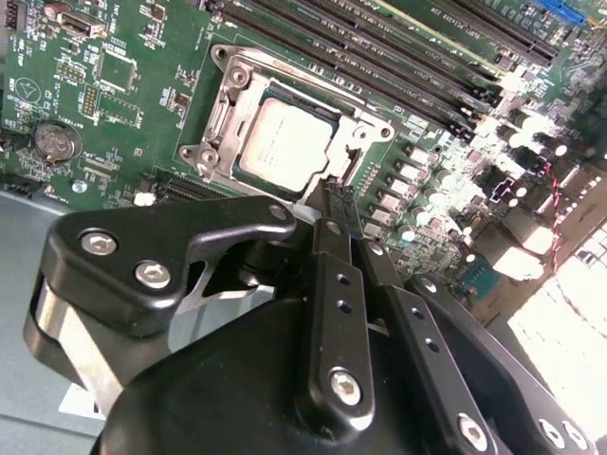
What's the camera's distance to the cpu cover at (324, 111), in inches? That's 7.6 inches.
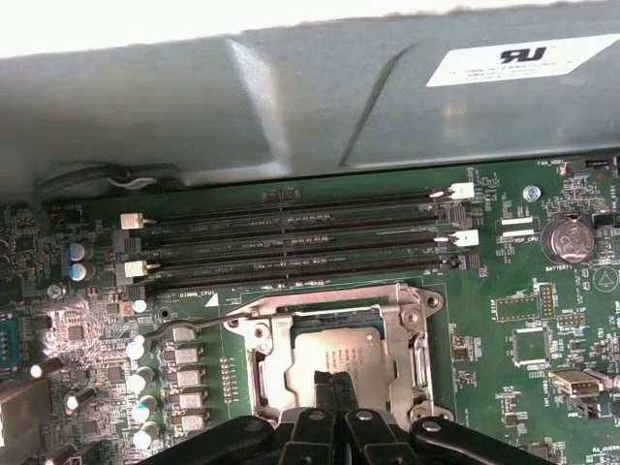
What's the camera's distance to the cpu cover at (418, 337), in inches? That's 6.9 inches.
